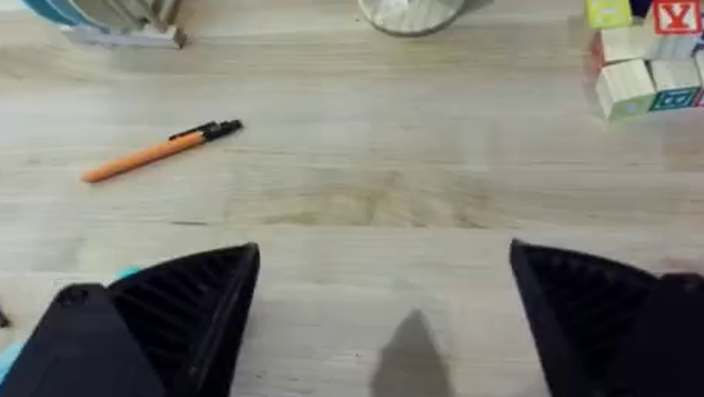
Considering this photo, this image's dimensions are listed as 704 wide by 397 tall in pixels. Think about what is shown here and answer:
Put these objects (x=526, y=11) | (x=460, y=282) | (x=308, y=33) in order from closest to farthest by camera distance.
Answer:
1. (x=460, y=282)
2. (x=526, y=11)
3. (x=308, y=33)

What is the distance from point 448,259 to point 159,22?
34.4cm

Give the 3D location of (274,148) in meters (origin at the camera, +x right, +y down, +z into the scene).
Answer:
(-0.064, -0.042, 0.473)

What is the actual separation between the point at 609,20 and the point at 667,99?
0.074 m

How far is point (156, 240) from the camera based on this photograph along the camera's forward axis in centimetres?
46.5

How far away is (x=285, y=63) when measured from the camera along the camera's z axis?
0.503 metres

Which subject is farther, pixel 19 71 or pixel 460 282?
pixel 19 71

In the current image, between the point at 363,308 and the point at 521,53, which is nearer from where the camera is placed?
the point at 363,308

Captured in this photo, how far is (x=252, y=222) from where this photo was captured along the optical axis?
0.452 meters

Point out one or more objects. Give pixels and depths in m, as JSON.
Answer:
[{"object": "orange pen", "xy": [163, 151], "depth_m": 0.488}, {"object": "dish rack", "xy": [123, 37], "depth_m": 0.543}]

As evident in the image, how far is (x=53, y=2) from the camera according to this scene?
48.2cm

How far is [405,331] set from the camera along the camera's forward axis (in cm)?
39.5

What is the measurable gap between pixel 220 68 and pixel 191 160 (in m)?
0.093

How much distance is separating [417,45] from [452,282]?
0.208m

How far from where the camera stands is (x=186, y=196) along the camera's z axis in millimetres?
474

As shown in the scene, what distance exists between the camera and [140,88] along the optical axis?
528 mm

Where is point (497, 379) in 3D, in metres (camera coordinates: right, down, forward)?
(0.097, 0.120, 0.370)

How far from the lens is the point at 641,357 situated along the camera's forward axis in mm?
114
